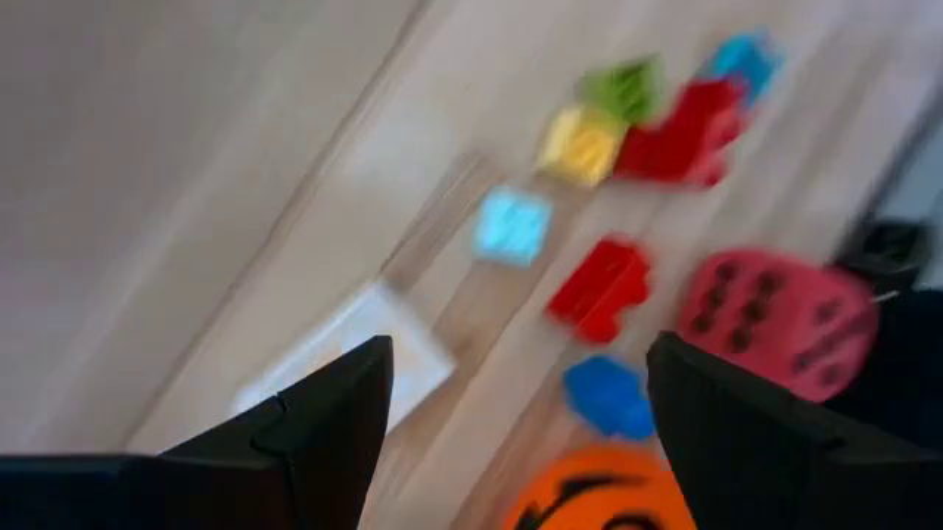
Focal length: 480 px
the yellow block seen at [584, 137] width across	38 mm
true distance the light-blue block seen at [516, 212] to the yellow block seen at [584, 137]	56 mm
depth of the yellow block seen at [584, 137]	259 mm
